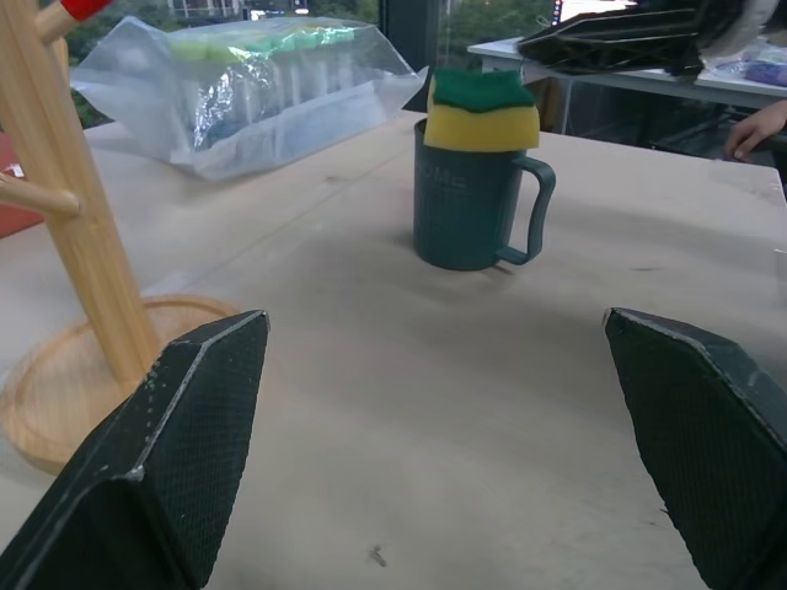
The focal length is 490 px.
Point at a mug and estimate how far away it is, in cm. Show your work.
Pixel: (465, 189)
Edges: (414, 189), (545, 217)
Apparent span = √((545 − 414)² + (217 − 189)²) = 134 px
Actual span ≈ 8.9 cm
Distance = focal length × actual span ÷ apparent span = 490 × 8.9 ÷ 134 = 32.5 cm
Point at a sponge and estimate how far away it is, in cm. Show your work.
Pixel: (480, 111)
Edges: (430, 109), (537, 112)
Apparent span = √((537 − 430)² + (112 − 109)²) = 107 px
Actual span ≈ 6.2 cm
Distance = focal length × actual span ÷ apparent span = 490 × 6.2 ÷ 107 = 28.4 cm
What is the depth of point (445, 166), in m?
0.307
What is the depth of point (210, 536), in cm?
7.0
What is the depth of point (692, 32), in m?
0.235
